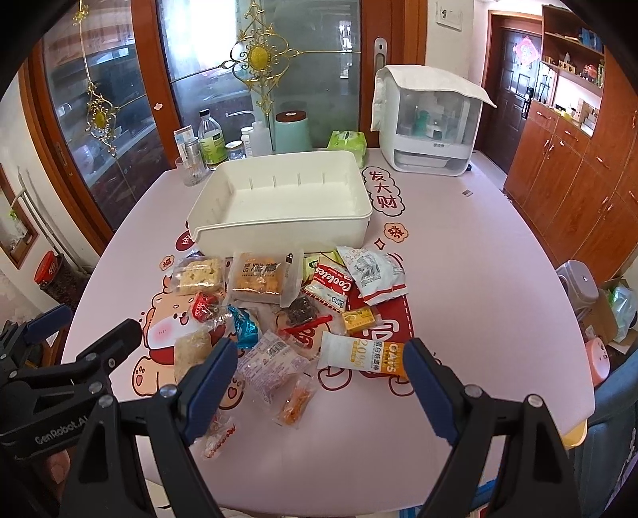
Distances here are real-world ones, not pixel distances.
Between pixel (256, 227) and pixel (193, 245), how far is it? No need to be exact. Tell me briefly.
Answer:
Straight line: 19 cm.
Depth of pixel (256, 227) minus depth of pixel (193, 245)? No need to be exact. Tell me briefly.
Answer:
Just about -9 cm.
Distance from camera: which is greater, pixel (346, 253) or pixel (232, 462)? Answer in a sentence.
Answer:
The more distant is pixel (346, 253).
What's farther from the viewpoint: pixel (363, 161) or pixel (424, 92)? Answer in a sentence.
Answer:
Pixel (363, 161) lies farther out.
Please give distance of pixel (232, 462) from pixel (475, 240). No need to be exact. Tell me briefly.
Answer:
About 58 cm apart.
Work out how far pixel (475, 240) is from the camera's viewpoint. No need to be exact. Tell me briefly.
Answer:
Approximately 44 cm.
